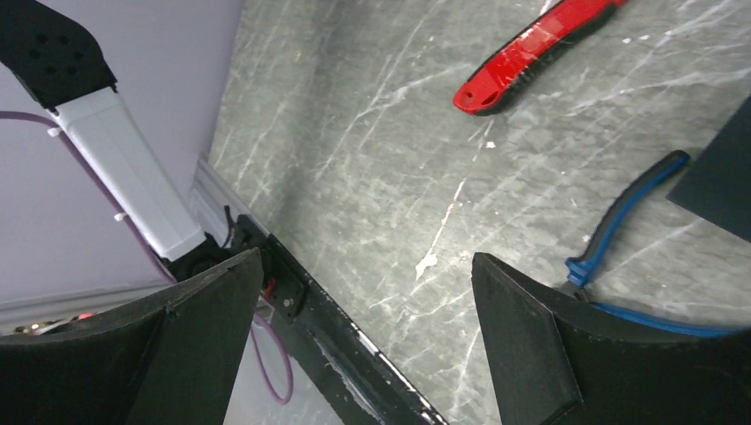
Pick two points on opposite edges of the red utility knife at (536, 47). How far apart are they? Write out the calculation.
Physical size ≈ 3.4 cm
Edges: (523, 31), (549, 63)
Apparent size = √((549 - 523)² + (63 - 31)²) = 41 px
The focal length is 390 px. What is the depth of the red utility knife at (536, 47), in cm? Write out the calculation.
Distance = focal length × physical size / apparent size = 390 × 3.4 / 41 = 32.3 cm
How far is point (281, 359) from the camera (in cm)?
56.3
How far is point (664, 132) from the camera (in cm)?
25.7
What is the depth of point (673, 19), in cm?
25.2
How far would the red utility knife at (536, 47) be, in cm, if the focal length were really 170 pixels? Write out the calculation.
Distance = focal length × physical size / apparent size = 170 × 3.4 / 41 = 14.1 cm
